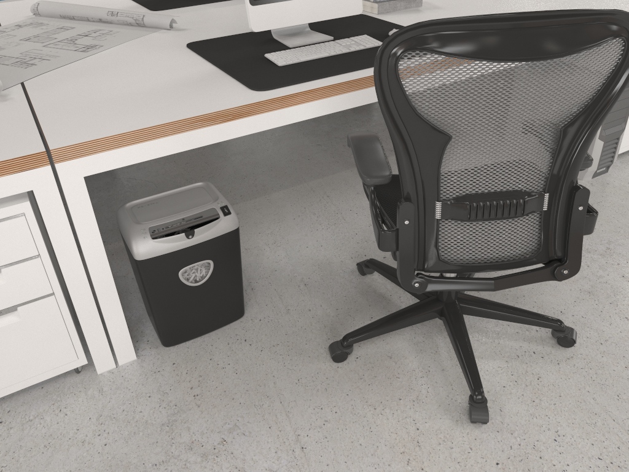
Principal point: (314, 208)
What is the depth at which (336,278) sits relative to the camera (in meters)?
2.10

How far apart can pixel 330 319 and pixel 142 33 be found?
146 centimetres

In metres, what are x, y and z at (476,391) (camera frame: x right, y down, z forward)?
(0.45, 0.51, 1.52)

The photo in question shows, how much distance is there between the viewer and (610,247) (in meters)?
2.20

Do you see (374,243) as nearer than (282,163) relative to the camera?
Yes

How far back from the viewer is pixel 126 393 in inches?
65.4

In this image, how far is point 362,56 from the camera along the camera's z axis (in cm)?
191

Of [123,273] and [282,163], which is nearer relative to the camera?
[123,273]

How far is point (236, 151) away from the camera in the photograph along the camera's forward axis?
310cm

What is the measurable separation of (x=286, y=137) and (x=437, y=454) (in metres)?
2.14

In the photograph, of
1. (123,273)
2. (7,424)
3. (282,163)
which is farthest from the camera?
(282,163)

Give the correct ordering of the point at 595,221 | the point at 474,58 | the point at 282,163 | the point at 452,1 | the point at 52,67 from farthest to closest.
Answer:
the point at 282,163, the point at 452,1, the point at 52,67, the point at 595,221, the point at 474,58

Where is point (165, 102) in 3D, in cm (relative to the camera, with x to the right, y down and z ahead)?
(-44, -31, 161)

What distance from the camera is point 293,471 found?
4.68 ft

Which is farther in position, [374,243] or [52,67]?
[374,243]

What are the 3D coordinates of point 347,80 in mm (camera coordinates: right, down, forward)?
(106, -406, 1723)

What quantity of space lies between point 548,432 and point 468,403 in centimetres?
22

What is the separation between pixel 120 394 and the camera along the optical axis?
1.66m

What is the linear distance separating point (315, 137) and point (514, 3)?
1.27 metres

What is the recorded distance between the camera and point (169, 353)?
180 cm

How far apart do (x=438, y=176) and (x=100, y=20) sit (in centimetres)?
197

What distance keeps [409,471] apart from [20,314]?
3.72ft

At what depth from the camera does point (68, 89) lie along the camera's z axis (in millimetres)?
1746
